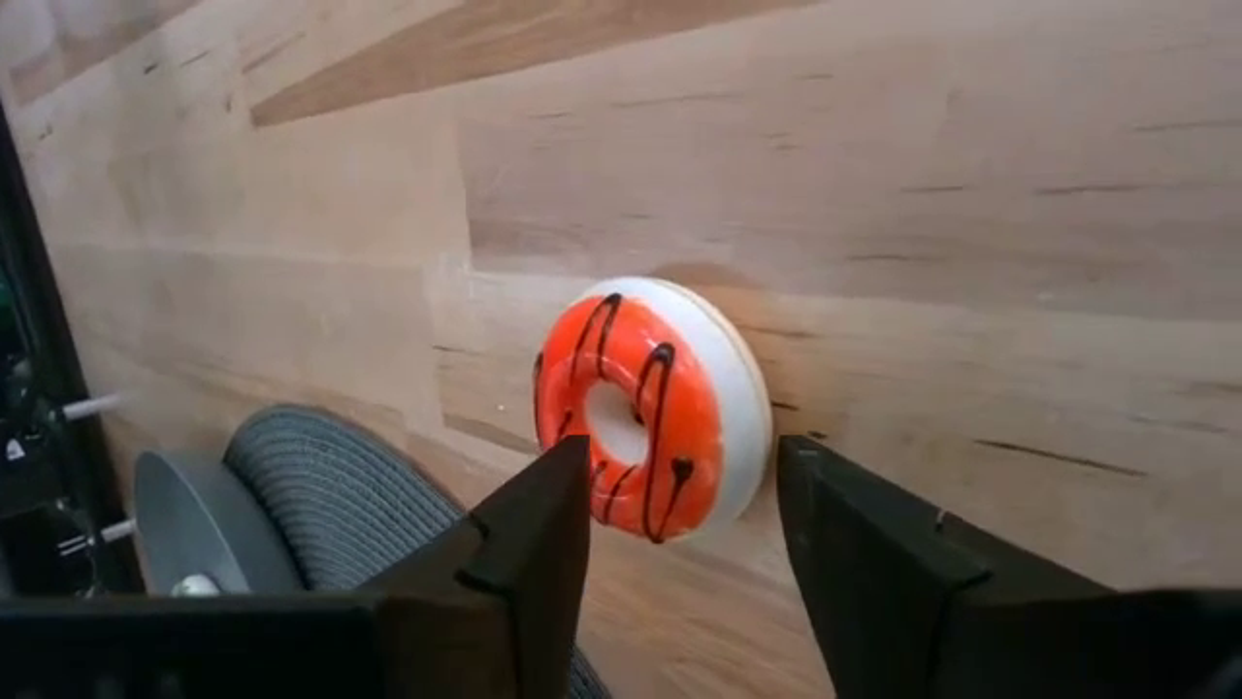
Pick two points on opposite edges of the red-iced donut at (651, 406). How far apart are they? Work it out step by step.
Actual size ≈ 4.9 cm
Opposite edges: (574, 302), (733, 515)
Size in pixels = √((733 - 574)² + (515 - 302)²) = 266 px
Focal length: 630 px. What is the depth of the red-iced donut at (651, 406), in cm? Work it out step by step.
Depth = focal length × actual size / size in pixels = 630 × 4.9 / 266 = 11.6 cm
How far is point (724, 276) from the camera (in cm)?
12.2
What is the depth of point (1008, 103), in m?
0.088
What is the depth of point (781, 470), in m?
0.102
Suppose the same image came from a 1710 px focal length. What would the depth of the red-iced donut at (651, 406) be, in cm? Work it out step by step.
Depth = focal length × actual size / size in pixels = 1710 × 4.9 / 266 = 31.5 cm
